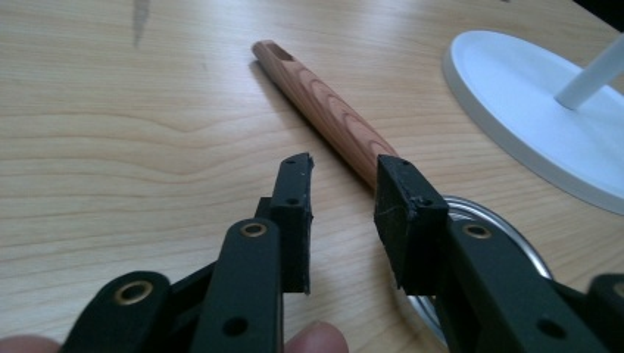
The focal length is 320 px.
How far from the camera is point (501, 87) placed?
0.245m

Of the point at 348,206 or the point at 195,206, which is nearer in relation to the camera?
the point at 195,206

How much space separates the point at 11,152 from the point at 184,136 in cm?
6.1

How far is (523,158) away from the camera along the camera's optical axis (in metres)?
0.204

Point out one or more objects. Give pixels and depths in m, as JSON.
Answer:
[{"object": "wooden handle", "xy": [324, 111], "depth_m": 0.159}]

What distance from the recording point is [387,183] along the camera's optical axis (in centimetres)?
9.3

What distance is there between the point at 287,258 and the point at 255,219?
1.4cm

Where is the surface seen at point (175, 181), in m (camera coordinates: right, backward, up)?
(-0.055, -0.129, -0.002)

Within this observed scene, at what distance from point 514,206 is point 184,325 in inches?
7.16

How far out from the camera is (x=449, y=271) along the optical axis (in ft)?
0.243

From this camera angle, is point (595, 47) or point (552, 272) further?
point (595, 47)

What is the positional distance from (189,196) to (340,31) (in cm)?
18.8

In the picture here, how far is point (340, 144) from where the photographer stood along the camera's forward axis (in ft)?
0.504

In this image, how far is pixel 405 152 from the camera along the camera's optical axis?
18.1cm

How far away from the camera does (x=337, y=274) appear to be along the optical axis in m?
0.123

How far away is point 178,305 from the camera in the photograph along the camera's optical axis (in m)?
0.064

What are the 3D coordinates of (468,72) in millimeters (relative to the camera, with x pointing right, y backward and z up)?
(120, -244, 80)

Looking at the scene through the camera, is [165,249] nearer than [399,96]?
Yes
